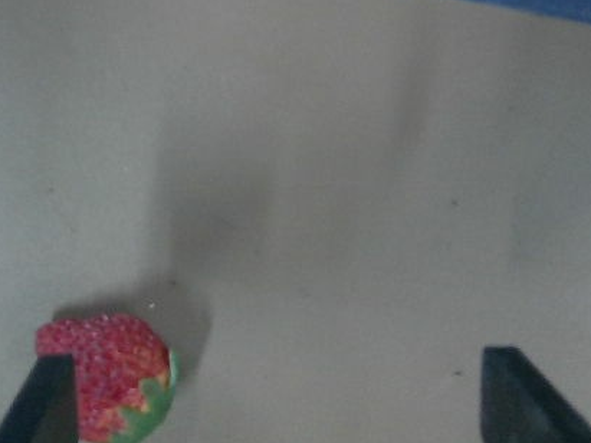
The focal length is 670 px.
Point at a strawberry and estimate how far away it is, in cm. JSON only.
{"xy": [124, 364], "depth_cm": 16.7}
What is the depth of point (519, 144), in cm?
18.4
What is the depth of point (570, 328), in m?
0.19
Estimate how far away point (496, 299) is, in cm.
19.0
